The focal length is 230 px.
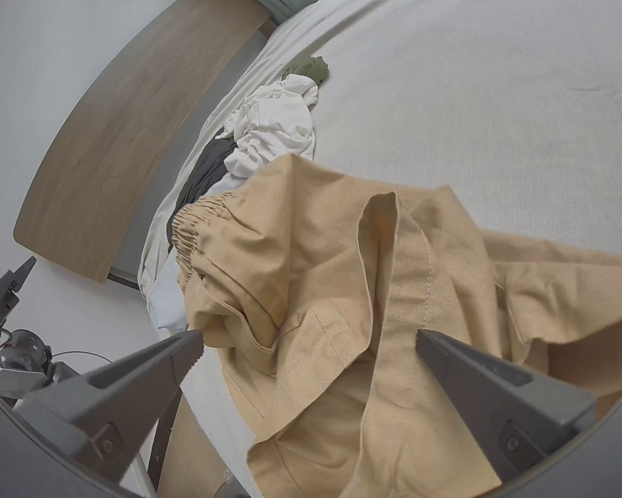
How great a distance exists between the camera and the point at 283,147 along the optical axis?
0.956ft

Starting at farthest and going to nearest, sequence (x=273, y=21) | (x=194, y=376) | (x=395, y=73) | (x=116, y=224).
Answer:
(x=273, y=21)
(x=116, y=224)
(x=194, y=376)
(x=395, y=73)

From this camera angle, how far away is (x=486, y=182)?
5.54 inches

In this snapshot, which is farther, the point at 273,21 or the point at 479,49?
the point at 273,21

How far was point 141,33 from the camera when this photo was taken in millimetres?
528

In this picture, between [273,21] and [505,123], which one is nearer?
[505,123]

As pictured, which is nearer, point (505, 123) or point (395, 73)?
point (505, 123)

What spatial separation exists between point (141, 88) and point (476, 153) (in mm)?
1034

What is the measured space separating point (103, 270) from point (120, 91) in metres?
0.656

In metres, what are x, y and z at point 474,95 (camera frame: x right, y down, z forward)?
(0.156, -0.138, 0.158)

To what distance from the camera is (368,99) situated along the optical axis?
0.830 feet

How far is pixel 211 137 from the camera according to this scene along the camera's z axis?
0.681 meters

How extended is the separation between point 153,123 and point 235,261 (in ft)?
2.916

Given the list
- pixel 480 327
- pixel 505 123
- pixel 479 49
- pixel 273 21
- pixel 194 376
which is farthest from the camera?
pixel 273 21

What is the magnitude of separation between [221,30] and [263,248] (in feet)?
3.964

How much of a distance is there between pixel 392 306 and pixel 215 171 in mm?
420

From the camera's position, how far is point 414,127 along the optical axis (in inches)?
7.73

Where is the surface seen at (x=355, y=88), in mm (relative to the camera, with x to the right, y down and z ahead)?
(66, -228, 279)

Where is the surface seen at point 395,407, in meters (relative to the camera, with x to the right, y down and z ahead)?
(0.036, 0.069, 0.087)

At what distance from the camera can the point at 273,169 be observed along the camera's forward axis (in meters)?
0.189

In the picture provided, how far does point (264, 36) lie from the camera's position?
0.941 m

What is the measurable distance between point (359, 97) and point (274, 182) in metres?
0.196

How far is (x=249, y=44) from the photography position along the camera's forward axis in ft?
2.951
